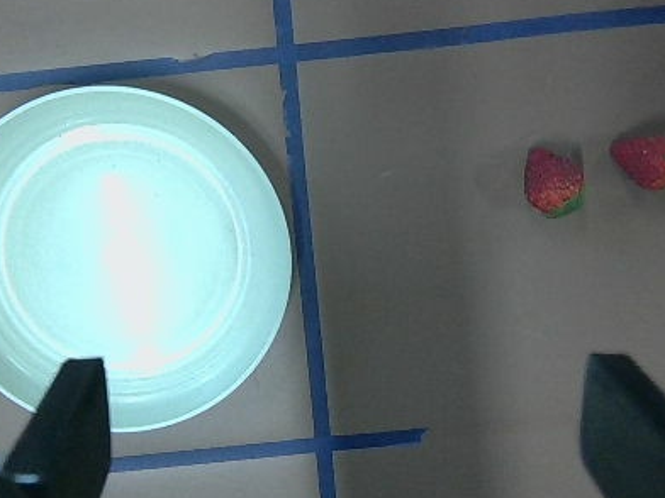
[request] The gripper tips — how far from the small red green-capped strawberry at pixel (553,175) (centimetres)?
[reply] Around 30.8 cm
